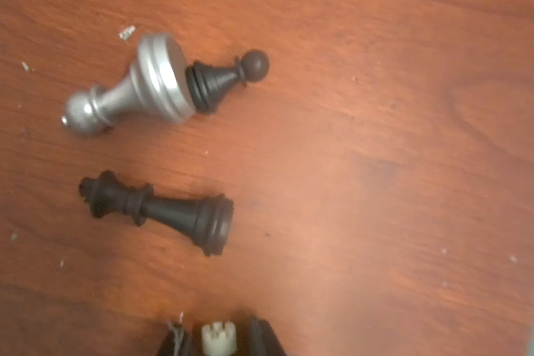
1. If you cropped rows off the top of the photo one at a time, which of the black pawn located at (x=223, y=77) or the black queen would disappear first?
the black pawn
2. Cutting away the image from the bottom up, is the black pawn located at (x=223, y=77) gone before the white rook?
no
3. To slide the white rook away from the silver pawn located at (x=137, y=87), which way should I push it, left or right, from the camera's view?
right
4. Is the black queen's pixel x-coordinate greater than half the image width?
no
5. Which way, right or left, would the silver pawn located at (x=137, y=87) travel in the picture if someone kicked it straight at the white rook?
right
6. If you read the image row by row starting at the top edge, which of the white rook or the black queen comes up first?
the black queen
